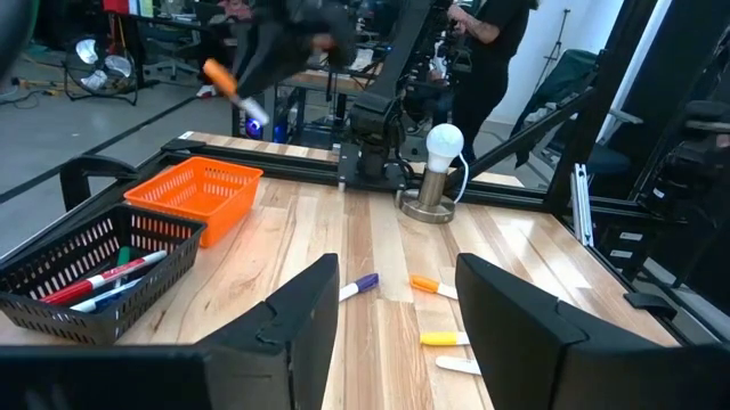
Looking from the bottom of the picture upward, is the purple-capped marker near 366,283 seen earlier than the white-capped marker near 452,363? No.
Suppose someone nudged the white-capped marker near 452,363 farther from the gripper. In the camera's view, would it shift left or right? Right.
